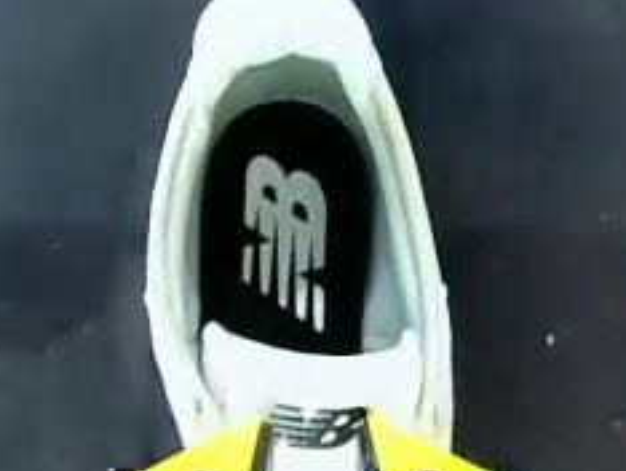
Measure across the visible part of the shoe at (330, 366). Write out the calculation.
Real size: about 7.4 cm
Edge pixels: (168, 400), (449, 342)
Size in the image = sqrt((449 - 168)^2 + (400 - 342)^2) = 287 px
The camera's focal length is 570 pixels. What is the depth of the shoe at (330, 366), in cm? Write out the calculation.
Distance from the camera = focal length * real size / size in the image = 570 * 7.4 / 287 = 14.7 cm
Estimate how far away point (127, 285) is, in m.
0.239
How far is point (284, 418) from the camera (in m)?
0.134
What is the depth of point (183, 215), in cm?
14.5
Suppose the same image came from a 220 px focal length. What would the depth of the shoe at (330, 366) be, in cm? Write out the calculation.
Distance from the camera = focal length * real size / size in the image = 220 * 7.4 / 287 = 5.7 cm
